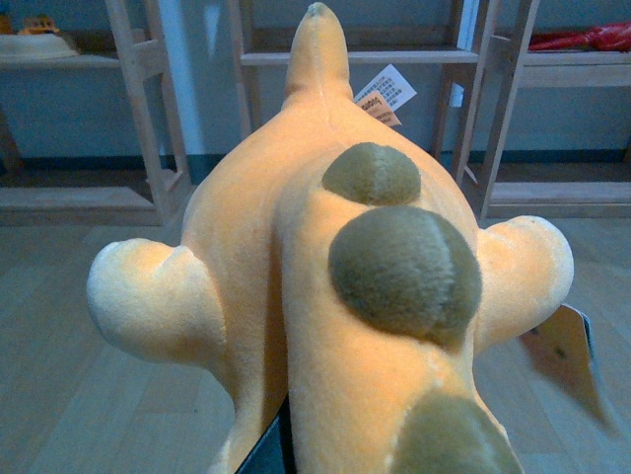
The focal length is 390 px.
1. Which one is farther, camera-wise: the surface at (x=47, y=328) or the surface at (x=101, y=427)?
The surface at (x=47, y=328)
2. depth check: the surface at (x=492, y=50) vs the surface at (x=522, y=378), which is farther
The surface at (x=492, y=50)
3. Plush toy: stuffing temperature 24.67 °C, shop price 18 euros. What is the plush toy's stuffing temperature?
24.67 °C
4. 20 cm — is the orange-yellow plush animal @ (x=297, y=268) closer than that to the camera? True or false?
True
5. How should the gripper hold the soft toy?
Gently, around its thick body
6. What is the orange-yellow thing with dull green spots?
A plush toy
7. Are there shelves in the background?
Yes, there are wooden shelves along the wall.
